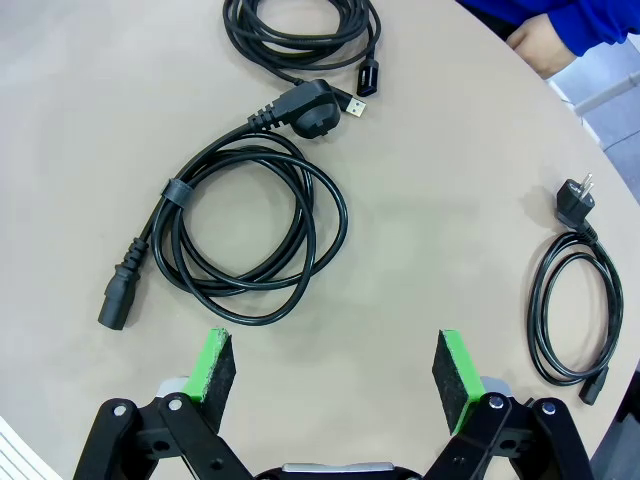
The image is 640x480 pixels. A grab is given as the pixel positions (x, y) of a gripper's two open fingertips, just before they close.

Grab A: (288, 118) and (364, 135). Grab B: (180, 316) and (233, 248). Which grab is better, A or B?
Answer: B

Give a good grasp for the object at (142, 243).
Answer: [[222, 118], [261, 195]]

